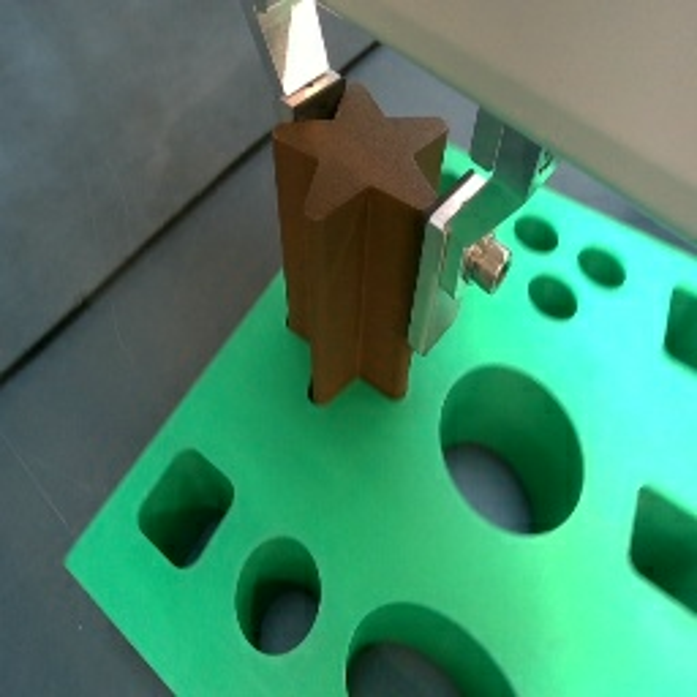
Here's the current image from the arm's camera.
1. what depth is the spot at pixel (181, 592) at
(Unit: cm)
Approx. 13.1 cm.
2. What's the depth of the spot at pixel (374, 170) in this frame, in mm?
Approx. 119 mm.
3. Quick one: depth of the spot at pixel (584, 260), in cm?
Approx. 20.6 cm.
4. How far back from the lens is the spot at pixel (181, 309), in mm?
Approx. 245 mm.
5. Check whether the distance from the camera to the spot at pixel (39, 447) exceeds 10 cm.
Yes.
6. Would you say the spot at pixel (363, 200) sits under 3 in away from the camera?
No.
